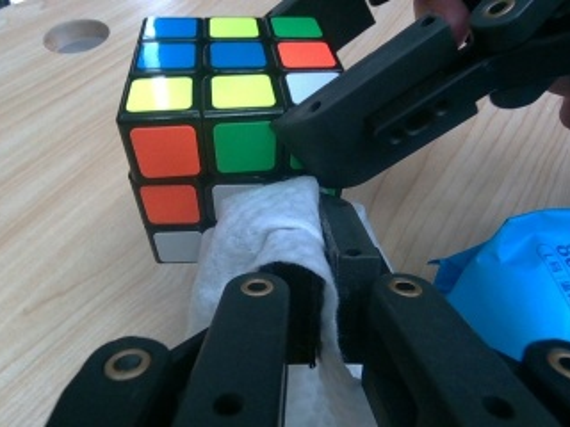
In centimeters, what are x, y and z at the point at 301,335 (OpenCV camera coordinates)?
(0.4, 2.6, 8.2)

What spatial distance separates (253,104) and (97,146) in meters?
0.174

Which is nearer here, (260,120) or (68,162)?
(260,120)

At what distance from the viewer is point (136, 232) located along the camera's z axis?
0.632 ft

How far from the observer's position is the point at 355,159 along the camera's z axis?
0.289 ft

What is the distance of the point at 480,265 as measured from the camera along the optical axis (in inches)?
4.78

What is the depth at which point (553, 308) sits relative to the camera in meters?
0.108

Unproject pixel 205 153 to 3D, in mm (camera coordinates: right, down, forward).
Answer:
(-19, -14, 91)

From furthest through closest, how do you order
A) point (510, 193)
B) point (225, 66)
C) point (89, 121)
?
point (89, 121), point (510, 193), point (225, 66)

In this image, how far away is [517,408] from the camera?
45mm

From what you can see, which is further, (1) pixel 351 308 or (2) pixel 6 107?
(2) pixel 6 107

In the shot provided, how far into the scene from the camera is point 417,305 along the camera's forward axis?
0.066m

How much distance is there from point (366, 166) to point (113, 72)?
0.245 m

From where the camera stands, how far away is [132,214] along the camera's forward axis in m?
0.199

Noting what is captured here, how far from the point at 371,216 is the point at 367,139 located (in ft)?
0.405

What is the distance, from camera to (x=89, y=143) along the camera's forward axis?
8.98 inches

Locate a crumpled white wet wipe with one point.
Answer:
(259,233)

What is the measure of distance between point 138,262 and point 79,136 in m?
0.102
